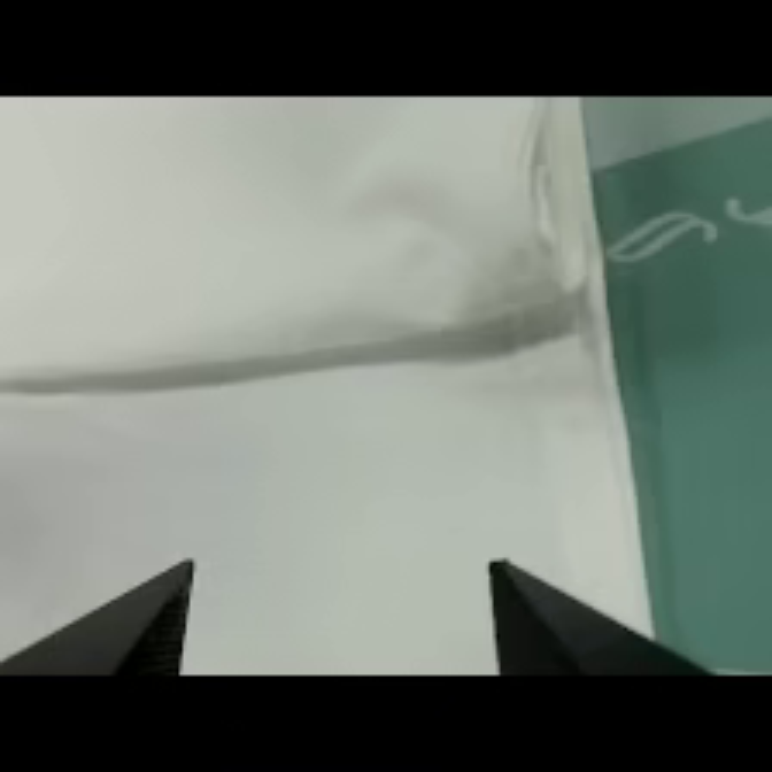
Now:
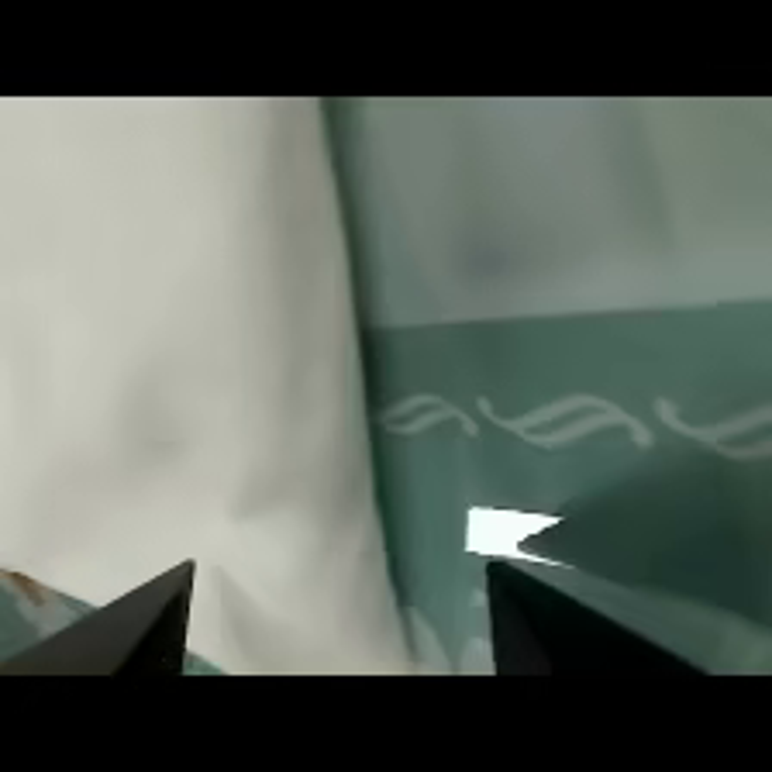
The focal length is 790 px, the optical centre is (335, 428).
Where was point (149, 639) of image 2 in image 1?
on the gripper
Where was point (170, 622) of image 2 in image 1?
on the gripper
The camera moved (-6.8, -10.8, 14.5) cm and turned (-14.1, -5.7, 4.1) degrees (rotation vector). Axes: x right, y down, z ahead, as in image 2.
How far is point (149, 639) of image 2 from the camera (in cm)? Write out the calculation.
In image 1: it moves with the camera, so can't triangulate
Depth by eye ≈ 15.9 cm
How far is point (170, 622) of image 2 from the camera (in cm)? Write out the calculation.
In image 1: it moves with the camera, so can't triangulate
Depth by eye ≈ 17.2 cm
